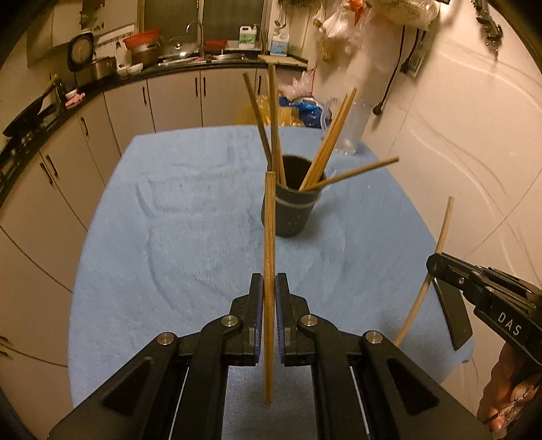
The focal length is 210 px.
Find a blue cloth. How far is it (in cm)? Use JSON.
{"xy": [173, 246], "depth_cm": 28.5}
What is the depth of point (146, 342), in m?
0.194
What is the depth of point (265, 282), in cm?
11.7
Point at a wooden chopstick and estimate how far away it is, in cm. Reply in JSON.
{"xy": [443, 236], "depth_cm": 13.1}
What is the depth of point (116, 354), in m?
0.172
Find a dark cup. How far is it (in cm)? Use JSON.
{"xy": [294, 205], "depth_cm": 26.6}
